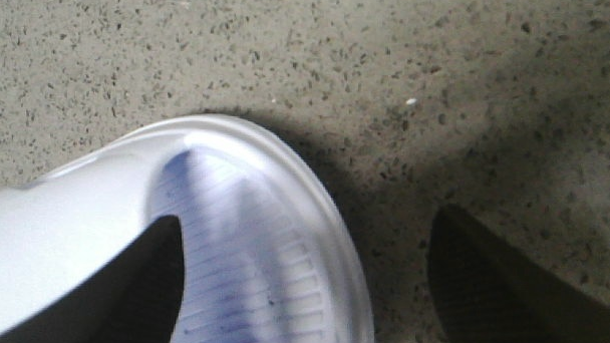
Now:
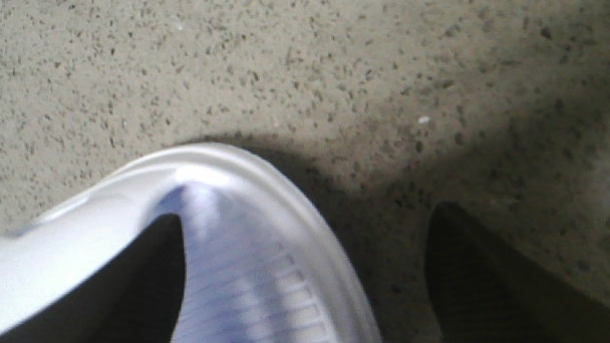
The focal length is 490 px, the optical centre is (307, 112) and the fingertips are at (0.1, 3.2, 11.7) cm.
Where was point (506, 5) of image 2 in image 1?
[491, 0]
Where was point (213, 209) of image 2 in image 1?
[217, 172]
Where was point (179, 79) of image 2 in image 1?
[182, 55]
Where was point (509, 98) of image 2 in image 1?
[489, 85]
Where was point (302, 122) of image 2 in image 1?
[298, 100]
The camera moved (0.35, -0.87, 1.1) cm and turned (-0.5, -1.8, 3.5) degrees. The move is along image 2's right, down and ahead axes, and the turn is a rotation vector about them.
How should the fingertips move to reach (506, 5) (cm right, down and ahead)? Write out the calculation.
Same point in image 1: (491, 0)
Lens distortion: small
Corrected for the turn = (491, 0) rotated by (0.5, 1.8, -3.5) degrees = (502, -18)
Shift in y = -18 - 5 = -23 px
Pixels from centre = -18 - 112 = -130 px
Depth = (focal length * move down - pixels from centre * move ahead) / shift = (490 * (-0.87) - (-130) * 1.1) / (-23) = (-426.3 - (-143)) / (-23) = -283.3 / (-23) = 12.3 cm
Right of the camera = (x - centre x) * depth / focal length = (506 - 307) * 12.3 / 490 = 5.0 cm
Down from the camera = (y - centre y) * depth / focal length = (5 - 112) * 12.3 / 490 = -2.7 cm
Offset = (right, down, depth) - fingertips = (5.0, -2.7, 12.3) - (0.1, 3.2, 11.7) = (4.9, -5.9, 0.6) cm
Would the fingertips close on that exact spot? no
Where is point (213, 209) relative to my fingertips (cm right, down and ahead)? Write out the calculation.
Same point in image 1: (217, 172)
Lens distortion: small
Corrected for the turn = (217, 172) rotated by (0.5, 1.8, -3.5) degrees = (237, 172)
Shift in y = 172 - 209 = -37 px
Pixels from centre = 172 - 112 = 60 px
Depth = (focal length * move down - pixels from centre * move ahead) / shift = (490 * (-0.87) - 60 * 1.1) / (-37) = (-426.3 - 66) / (-37) = -492.3 / (-37) = 13.3 cm
Right of the camera = (x - centre x) * depth / focal length = (213 - 307) * 13.3 / 490 = -2.6 cm
Down from the camera = (y - centre y) * depth / focal length = (209 - 112) * 13.3 / 490 = 2.6 cm
Offset = (right, down, depth) - fingertips = (-2.6, 2.6, 13.3) - (0.1, 3.2, 11.7) = (-2.7, -0.6, 1.6) cm
Would the fingertips close on that exact spot? no
